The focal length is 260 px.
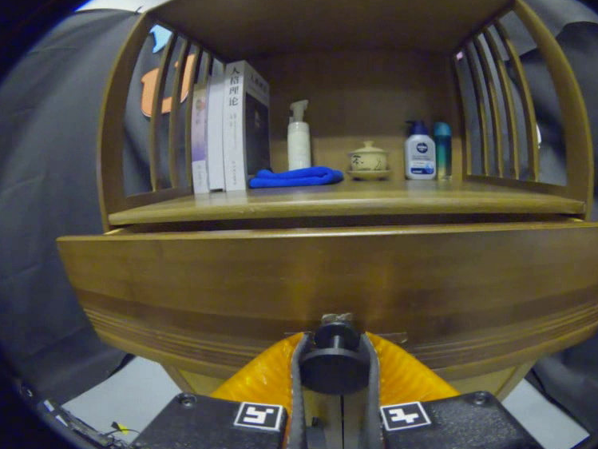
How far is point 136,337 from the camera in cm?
17.9

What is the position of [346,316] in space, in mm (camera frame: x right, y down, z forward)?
(25, 58, 130)

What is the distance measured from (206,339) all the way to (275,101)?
0.52 meters

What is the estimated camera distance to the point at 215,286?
0.14 metres

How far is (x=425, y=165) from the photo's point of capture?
435 mm

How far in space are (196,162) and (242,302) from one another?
34.4 cm

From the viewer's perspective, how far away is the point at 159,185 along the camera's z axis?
0.34 metres

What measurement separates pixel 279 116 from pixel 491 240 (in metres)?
0.50

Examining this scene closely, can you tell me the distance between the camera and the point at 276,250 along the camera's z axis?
0.13 metres

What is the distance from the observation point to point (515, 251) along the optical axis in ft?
0.34

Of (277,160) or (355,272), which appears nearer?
(355,272)

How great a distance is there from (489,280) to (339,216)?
115 millimetres

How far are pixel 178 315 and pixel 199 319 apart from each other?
0.02m

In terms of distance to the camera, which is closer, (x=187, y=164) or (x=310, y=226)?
(x=310, y=226)

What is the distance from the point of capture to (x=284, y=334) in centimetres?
14.1

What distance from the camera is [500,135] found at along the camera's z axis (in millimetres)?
287

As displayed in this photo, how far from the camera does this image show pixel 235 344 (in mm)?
150

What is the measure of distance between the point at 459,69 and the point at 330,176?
0.41m

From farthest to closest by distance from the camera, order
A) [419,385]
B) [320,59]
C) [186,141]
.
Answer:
[320,59]
[186,141]
[419,385]

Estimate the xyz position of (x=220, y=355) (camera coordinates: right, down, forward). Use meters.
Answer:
(-0.060, 0.104, 0.155)

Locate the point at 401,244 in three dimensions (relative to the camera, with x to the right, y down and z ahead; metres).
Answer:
(0.050, 0.011, 0.119)

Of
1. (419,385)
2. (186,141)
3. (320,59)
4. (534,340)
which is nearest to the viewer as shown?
(419,385)

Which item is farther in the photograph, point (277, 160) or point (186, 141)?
point (277, 160)
